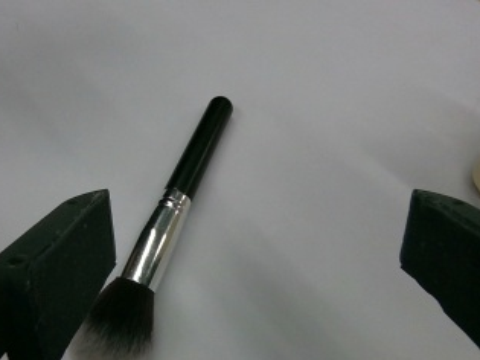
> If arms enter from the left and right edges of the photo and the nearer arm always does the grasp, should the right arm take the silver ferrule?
No
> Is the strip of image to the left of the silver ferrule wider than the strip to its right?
No
